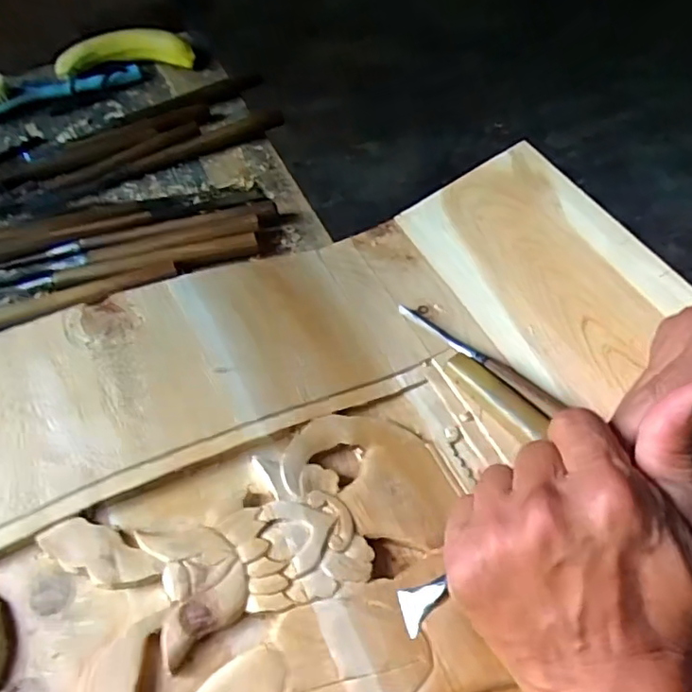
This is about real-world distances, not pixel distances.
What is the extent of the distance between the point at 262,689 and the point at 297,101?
1465 mm

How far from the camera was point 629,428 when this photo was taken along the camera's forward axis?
25.7cm

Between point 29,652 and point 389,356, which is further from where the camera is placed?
point 389,356

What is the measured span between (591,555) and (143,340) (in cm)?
27.8

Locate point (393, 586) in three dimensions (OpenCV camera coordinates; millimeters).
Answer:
(24, 119, 289)

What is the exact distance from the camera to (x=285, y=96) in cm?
147.5

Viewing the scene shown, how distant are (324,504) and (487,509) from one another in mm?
97

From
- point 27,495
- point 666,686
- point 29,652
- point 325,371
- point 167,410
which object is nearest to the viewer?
point 666,686

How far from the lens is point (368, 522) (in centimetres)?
31.0

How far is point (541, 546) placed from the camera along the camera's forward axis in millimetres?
219

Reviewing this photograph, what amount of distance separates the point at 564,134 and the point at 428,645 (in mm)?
1368

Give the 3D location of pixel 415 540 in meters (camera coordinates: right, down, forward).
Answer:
(0.037, 0.103, 0.310)

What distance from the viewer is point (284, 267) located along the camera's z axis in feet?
1.44

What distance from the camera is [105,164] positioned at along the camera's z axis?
0.58 m

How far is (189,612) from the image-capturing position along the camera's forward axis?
0.879 feet

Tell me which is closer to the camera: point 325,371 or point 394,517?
point 394,517

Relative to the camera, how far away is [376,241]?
46.7cm

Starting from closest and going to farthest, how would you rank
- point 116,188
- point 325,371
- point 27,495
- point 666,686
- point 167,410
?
point 666,686 → point 27,495 → point 167,410 → point 325,371 → point 116,188

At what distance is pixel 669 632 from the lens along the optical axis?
0.22 meters

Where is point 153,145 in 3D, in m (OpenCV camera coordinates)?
(-0.191, -0.199, 0.585)

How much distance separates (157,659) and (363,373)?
0.20 m

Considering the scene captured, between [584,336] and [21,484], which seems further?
[584,336]

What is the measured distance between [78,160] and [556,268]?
0.47 m
